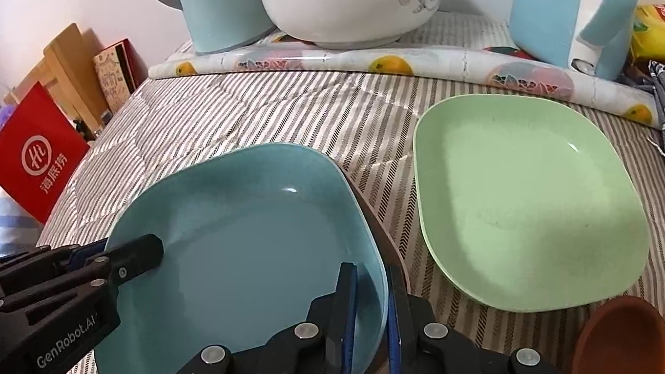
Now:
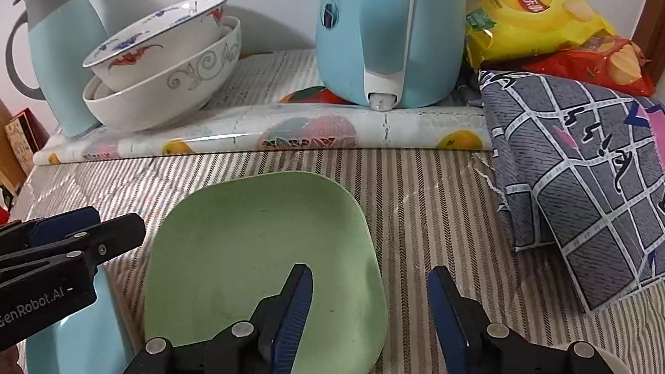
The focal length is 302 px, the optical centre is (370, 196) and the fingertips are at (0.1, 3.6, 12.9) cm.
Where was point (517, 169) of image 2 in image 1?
out of view
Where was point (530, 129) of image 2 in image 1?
out of view
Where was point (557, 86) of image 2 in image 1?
out of view
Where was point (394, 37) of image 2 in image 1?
[620, 18]
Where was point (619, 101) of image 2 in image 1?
out of view
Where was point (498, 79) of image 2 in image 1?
out of view
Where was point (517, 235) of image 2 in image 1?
out of view
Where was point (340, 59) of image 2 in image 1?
[547, 25]
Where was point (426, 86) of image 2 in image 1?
[608, 65]
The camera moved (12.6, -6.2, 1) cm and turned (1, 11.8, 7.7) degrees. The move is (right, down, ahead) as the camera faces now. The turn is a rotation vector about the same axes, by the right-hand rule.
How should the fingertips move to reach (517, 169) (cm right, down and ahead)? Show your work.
In image 1: out of view, so can't triangulate
Depth ≈ 19.0 cm
Right of the camera ≈ 10.2 cm
Down from the camera ≈ -1.9 cm
Offset = (right, down, depth) − fingertips = (10.2, -1.9, 19.0) − (0.1, 3.6, 12.9) = (10.1, -5.5, 6.1) cm
Would the fingertips close on that exact spot? no
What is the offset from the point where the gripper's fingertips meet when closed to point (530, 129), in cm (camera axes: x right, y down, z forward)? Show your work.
In image 1: out of view, so can't triangulate
Depth ≈ 17.2 cm
Right of the camera ≈ 10.4 cm
Down from the camera ≈ -4.3 cm
Offset = (right, down, depth) − fingertips = (10.4, -4.3, 17.2) − (0.1, 3.6, 12.9) = (10.3, -7.9, 4.3) cm
Would the fingertips close on that exact spot? no
